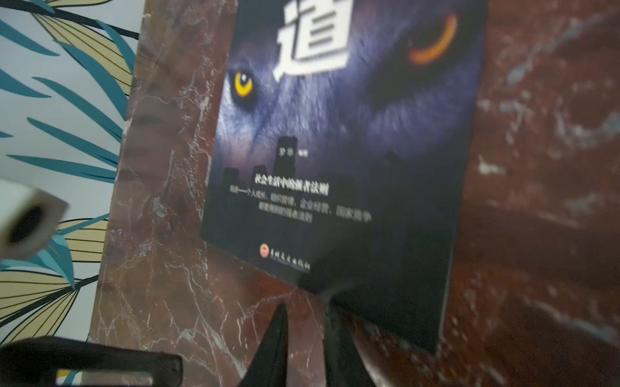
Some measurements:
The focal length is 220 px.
range to the dark wolf-cover book at (347, 105) from gripper tips - 9 cm.
